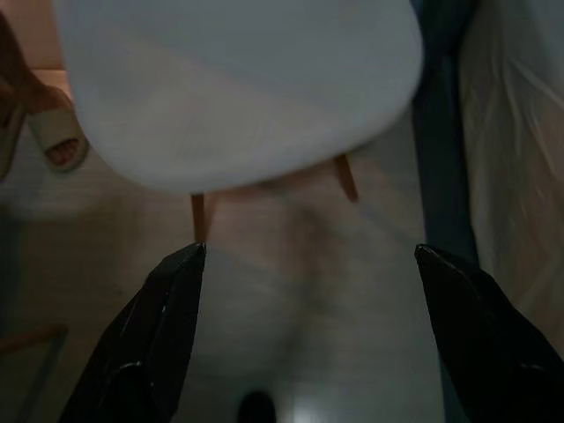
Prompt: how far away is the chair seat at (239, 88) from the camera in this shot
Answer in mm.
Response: Around 423 mm

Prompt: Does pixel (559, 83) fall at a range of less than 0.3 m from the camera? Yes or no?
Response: No

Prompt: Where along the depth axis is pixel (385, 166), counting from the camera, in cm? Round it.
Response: Around 83 cm

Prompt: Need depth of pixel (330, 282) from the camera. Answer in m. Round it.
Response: Around 0.78 m

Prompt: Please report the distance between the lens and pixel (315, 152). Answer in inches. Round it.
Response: Around 16 in

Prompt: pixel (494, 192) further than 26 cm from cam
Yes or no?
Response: Yes

